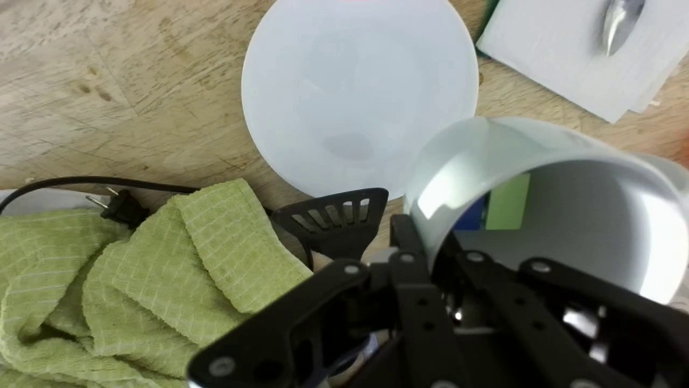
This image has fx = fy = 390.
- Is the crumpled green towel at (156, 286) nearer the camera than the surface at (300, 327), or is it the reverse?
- Looks like the surface at (300, 327).
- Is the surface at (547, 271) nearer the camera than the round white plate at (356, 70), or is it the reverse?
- Looks like the surface at (547, 271).
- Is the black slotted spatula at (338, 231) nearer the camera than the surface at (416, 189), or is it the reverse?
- Looks like the surface at (416, 189).
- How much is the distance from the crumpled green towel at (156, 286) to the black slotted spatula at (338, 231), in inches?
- Roughly 5.7 in in a straight line.
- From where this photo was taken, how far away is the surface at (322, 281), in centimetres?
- 11.4 cm.
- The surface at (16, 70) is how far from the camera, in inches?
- Roughly 10.8 in.
